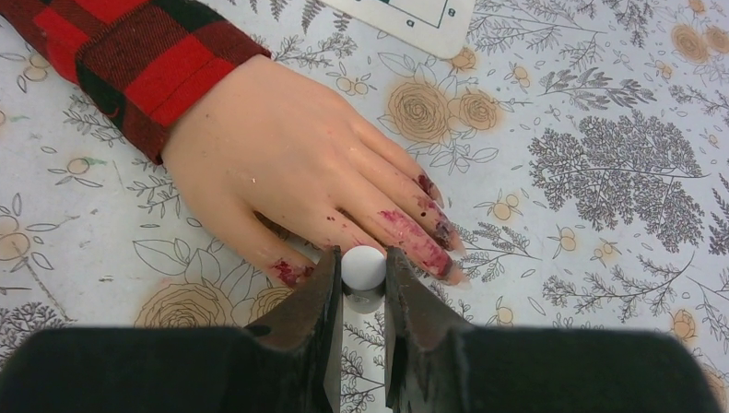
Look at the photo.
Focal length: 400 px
the spot at pixel [51, 311] to the spot at pixel [259, 255] straight line (cm):
8.7
the spot at pixel [51, 311] depth estimate (cm):
16.3
distance from camera to the spot at pixel [564, 295] (cm):
23.1
the spot at pixel [659, 156] distance from viewpoint (cm):
28.9
viewer distance to the spot at pixel [259, 255] (cm):
17.4
the spot at pixel [78, 127] depth from viewpoint (cm):
18.7
camera range to the spot at pixel [15, 21] (cm):
16.4
